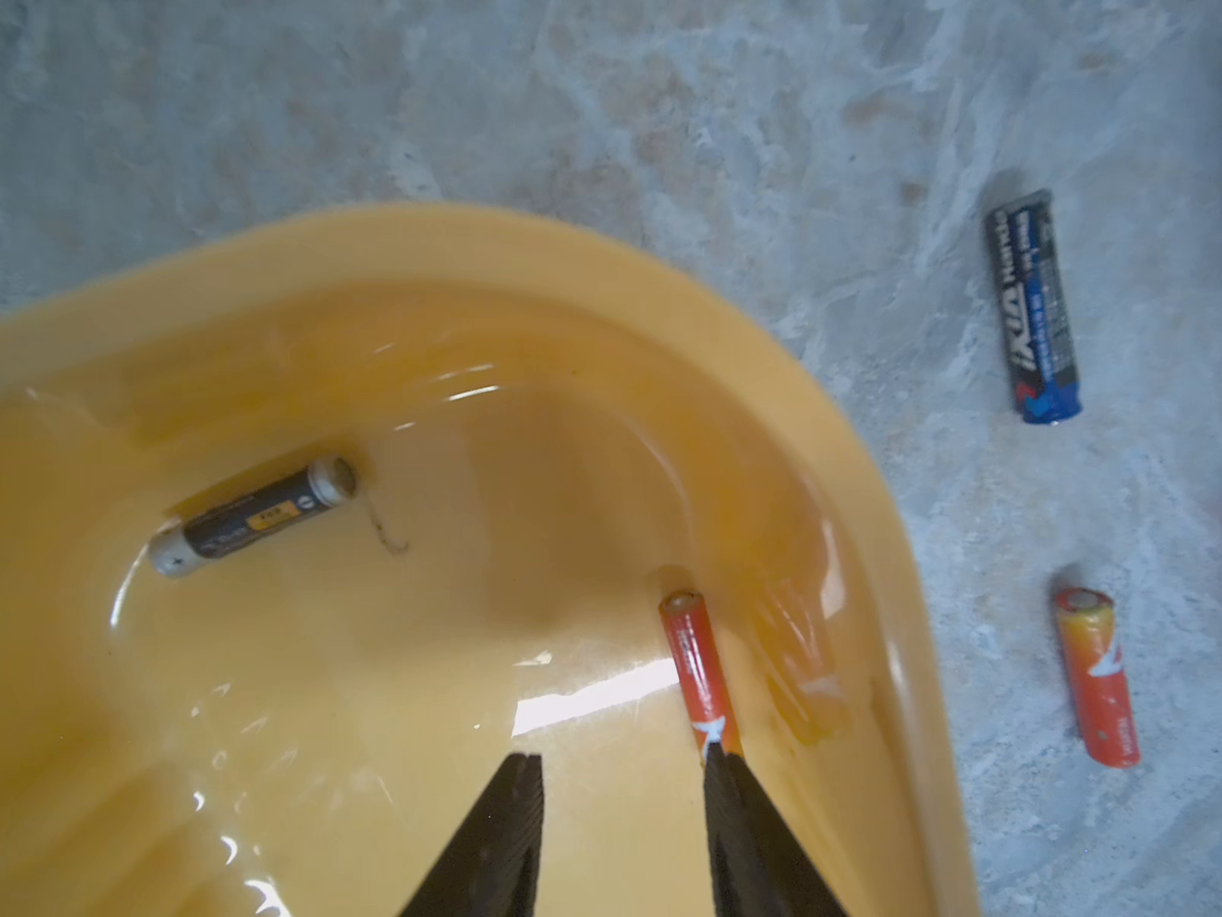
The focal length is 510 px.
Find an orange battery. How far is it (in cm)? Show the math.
Pixel: (1081, 606)
Opposite edges: (1081, 587), (1112, 766)
Span in the image = sqrt((1112 - 1081)**2 + (766 - 587)**2) = 182 px
Actual span ~ 4.5 cm
Depth = focal length * actual span / span in the image = 510 * 4.5 / 182 = 12.6 cm
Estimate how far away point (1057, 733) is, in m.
0.13
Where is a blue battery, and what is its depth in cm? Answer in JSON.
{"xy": [1020, 224], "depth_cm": 9.8}
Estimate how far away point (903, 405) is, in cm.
10.9
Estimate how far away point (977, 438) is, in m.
0.11
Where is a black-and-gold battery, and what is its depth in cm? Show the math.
Pixel: (318, 488)
Opposite edges: (151, 561), (353, 470)
Span in the image = sqrt((353 - 151)**2 + (561 - 470)**2) = 222 px
Actual span ~ 4.5 cm
Depth = focal length * actual span / span in the image = 510 * 4.5 / 222 = 10.3 cm
